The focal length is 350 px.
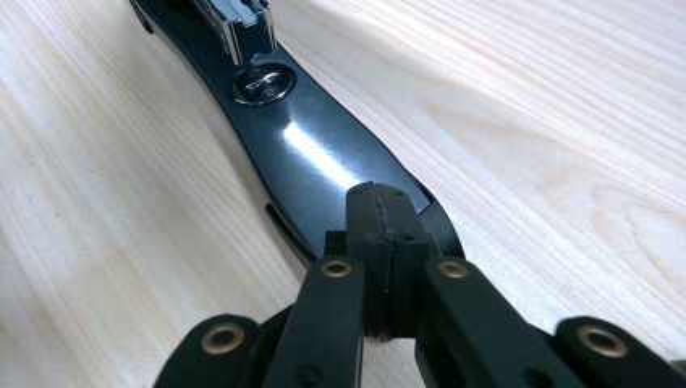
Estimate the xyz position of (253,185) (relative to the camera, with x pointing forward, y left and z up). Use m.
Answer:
(0.140, 0.035, 0.003)

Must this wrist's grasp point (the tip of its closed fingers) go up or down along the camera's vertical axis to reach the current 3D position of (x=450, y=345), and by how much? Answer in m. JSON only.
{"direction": "down", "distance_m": 0.019}

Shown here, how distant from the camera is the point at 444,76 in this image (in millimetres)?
173

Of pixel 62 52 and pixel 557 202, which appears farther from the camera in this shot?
pixel 62 52

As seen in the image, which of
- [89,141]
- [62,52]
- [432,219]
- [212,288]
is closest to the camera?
[432,219]

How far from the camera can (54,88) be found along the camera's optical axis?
16.6 centimetres

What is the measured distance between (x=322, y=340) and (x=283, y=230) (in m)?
0.069

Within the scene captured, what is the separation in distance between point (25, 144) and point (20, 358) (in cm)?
9.0

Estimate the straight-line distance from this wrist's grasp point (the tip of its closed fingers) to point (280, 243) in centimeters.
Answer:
3.7

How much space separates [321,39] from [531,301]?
15.5 centimetres

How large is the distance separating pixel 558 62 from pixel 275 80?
14.4 cm

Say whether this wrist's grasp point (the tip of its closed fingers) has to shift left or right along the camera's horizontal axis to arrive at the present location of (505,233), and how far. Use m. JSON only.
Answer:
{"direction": "right", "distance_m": 0.052}

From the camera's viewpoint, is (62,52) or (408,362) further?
(62,52)

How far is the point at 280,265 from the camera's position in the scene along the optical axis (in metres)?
0.124

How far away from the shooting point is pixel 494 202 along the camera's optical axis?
13.7 centimetres

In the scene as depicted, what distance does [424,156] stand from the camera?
0.148m

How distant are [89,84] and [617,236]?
0.778ft

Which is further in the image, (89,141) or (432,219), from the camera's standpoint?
(89,141)

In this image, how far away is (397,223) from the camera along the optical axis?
0.267ft

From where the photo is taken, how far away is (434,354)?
68 mm

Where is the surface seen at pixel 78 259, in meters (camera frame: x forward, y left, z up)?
(0.124, 0.094, -0.023)

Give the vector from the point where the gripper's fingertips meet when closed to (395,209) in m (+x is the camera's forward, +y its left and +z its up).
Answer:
(-0.025, -0.004, 0.003)

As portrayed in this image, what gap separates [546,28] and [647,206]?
111mm

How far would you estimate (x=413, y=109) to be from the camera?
16.2cm

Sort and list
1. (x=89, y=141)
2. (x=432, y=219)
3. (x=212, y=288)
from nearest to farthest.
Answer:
(x=432, y=219), (x=212, y=288), (x=89, y=141)

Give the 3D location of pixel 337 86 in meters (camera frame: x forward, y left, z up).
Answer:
(0.169, 0.002, 0.051)

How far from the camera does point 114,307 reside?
0.381ft
